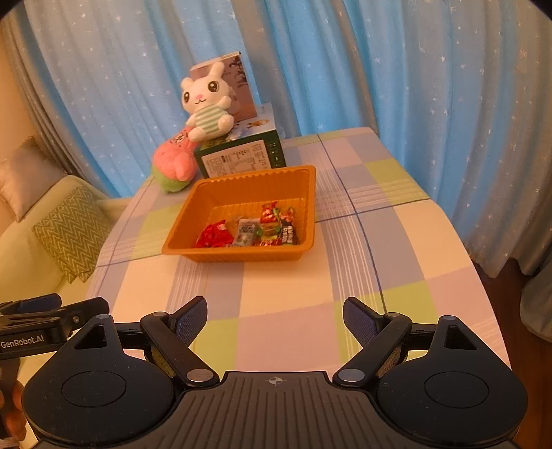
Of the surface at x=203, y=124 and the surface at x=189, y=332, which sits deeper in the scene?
the surface at x=203, y=124

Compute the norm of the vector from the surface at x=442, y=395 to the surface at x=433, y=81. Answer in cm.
85.6 cm

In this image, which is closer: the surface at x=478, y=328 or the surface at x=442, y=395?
the surface at x=442, y=395

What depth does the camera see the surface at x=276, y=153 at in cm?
57.6 cm

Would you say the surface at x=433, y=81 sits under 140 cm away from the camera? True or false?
true

